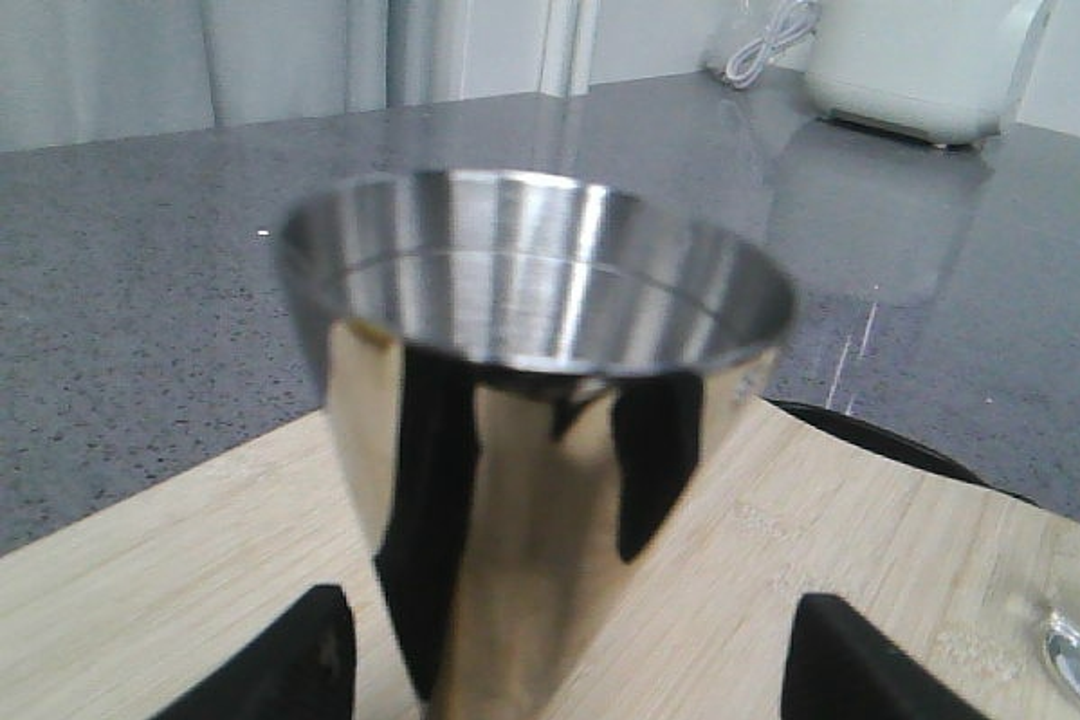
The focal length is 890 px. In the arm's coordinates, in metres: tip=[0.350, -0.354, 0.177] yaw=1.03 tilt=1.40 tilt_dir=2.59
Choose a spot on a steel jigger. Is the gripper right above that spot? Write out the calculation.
Steel jigger: pixel (525, 489)
Where the gripper would land: (575, 649)
Gap right in the picture: about -0.010 m
Gap up in the picture: about -0.028 m (measured parallel to the ground, though from here the point appears above the landing spot)
Picture right, in the arm's axes = (cos(yaw), sin(yaw)) = (cos(1.03), sin(1.03)) = (0.515, 0.857)
Picture up, in the arm's axes = (-sin(yaw), cos(yaw)) = (-0.857, 0.515)
Move = gap right * picture right + gap up * picture up = -0.010 * (0.515, 0.857) + (-0.028) * (-0.857, 0.515) = (0.019, -0.023) m
Goal = tip + move = (0.350, -0.354) + (0.019, -0.023) = (0.369, -0.377) m
Distance to move = sqrt(0.019^2 + (-0.023)^2) = 0.030 m
Lined up (within 0.02 m)? 0.030 >= 0.02, so no
